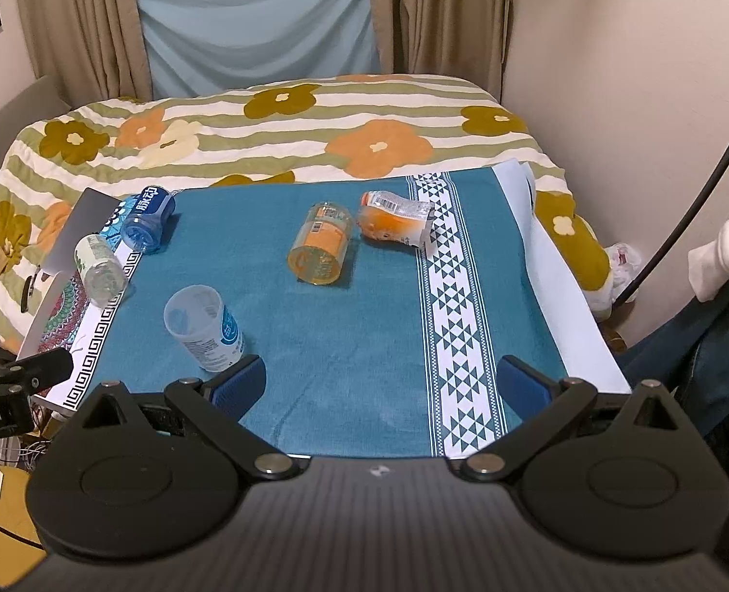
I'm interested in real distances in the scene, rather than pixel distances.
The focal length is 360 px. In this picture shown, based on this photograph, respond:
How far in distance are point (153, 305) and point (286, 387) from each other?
0.713 ft

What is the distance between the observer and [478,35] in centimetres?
120.0

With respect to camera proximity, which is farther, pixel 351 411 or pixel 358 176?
pixel 358 176

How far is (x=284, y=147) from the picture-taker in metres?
0.941

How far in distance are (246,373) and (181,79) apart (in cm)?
188.7

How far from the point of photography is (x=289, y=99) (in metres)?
1.095

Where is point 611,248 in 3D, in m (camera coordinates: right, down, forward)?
(0.632, -0.112, 0.764)

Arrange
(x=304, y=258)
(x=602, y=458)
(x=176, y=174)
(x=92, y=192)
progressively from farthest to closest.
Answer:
(x=176, y=174), (x=92, y=192), (x=304, y=258), (x=602, y=458)

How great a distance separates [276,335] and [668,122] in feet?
2.860

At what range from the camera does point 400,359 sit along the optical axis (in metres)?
0.352

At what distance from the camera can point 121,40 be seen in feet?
3.438

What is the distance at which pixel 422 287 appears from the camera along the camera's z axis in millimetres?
404

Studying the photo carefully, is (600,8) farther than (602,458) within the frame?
Yes

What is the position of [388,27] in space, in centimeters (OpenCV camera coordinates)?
(9.4, -112.7, 121.1)

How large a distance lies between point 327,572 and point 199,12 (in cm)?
186.0

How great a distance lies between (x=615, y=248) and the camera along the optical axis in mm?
754

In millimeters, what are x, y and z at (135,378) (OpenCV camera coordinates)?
(-261, 98, 344)

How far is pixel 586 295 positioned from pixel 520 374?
585mm

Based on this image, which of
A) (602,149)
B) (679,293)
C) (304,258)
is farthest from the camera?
(602,149)

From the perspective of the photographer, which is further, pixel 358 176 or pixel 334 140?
pixel 334 140

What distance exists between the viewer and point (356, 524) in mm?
45

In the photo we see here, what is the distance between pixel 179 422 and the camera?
8.1cm

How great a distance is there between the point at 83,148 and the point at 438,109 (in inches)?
51.96
